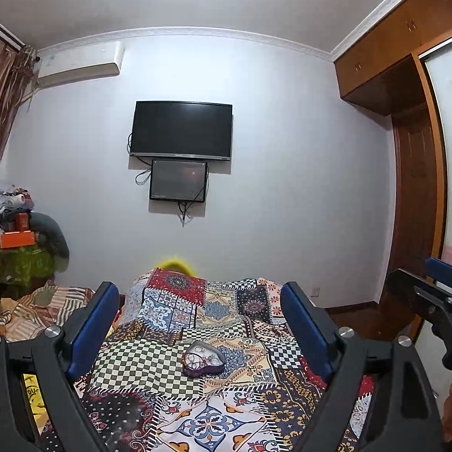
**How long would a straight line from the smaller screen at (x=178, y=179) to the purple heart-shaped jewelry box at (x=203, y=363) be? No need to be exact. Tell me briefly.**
About 131 centimetres.

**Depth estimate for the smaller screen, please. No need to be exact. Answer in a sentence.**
That's 160 centimetres.

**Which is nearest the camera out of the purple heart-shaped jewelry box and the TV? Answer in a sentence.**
That's the purple heart-shaped jewelry box.

